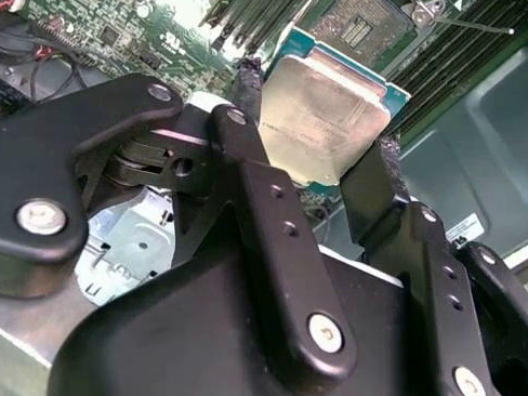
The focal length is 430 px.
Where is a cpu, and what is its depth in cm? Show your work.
Pixel: (325, 115)
Opposite edges: (264, 82), (367, 146)
Span in the image = sqrt((367 - 264)^2 + (146 - 82)^2) = 121 px
Physical span: about 4.2 cm
Distance from the camera = focal length * physical span / span in the image = 430 * 4.2 / 121 = 14.9 cm
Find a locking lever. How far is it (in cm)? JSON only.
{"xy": [474, 25], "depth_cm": 27.7}
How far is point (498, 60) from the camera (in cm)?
29.0
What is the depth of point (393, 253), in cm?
11.2
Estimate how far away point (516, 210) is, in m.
0.213
